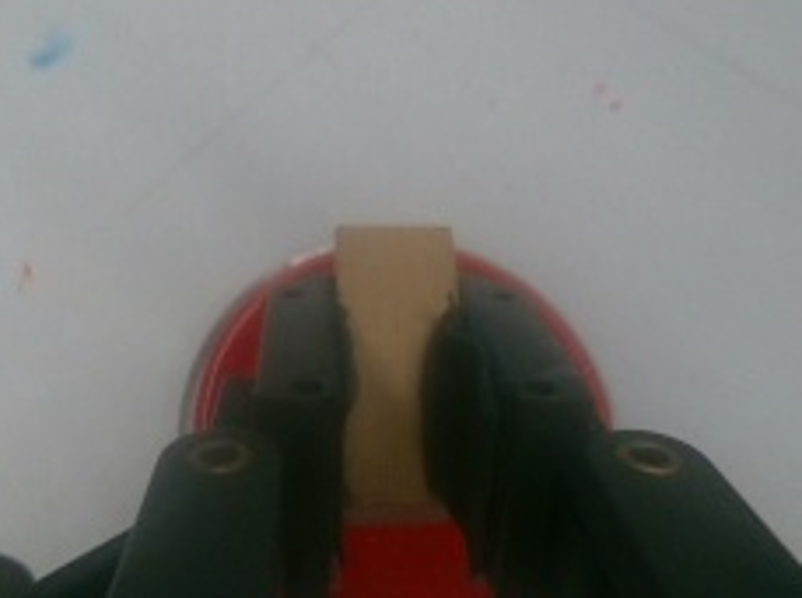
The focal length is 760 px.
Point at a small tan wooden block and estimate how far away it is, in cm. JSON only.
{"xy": [393, 260], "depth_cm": 10.0}
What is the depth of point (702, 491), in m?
0.067
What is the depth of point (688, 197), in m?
0.182
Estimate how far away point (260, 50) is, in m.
0.190
